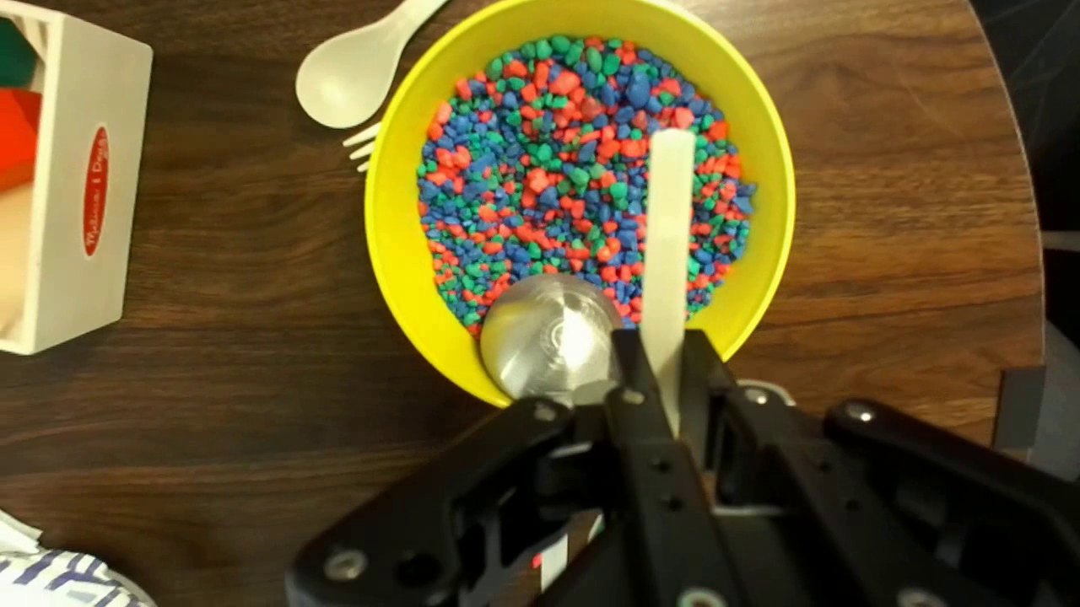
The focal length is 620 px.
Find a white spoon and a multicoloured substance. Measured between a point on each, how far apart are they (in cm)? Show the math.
White spoon: at (350, 66), depth ≈ 28.5 cm
Multicoloured substance: at (534, 165), depth ≈ 29.1 cm
Offset in the image plane ≈ 9.5 cm
Depth offset = 29.1 - 28.5 = 0.6 cm
Total distance = sqrt(offset in the image plane^2 + depth offset^2) = sqrt(9.5^2 + 0.6^2) = 9.5 cm
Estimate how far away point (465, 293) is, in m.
0.29
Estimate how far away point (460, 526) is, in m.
0.09
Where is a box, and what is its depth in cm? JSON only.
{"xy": [65, 213], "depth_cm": 24.5}
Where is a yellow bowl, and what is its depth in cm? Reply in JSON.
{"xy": [755, 283], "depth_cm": 26.9}
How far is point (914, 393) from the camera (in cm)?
35.7
